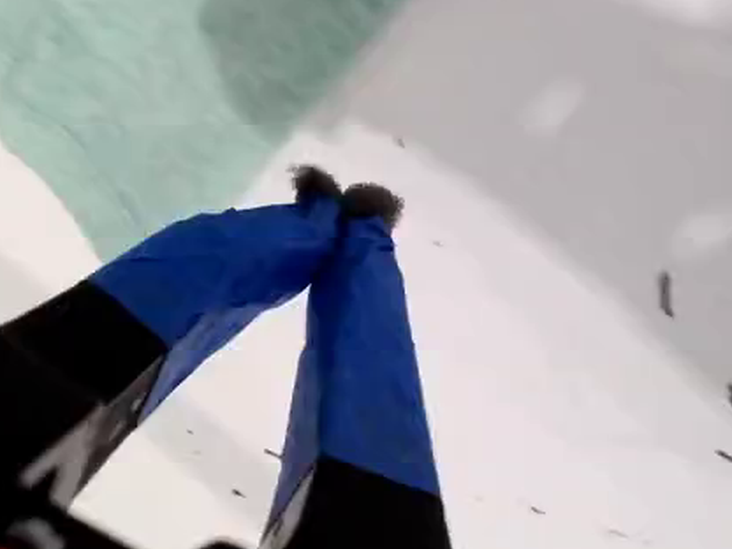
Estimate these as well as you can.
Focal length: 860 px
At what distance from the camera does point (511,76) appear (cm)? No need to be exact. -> Its depth is about 21 centimetres.
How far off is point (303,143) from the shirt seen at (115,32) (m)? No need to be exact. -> 0.06 metres
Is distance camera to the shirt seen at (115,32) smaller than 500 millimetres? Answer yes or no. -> yes
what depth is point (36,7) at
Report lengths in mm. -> 250 millimetres or so.
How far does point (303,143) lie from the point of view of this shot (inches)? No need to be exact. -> Approximately 10 inches.
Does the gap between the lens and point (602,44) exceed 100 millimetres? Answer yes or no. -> yes
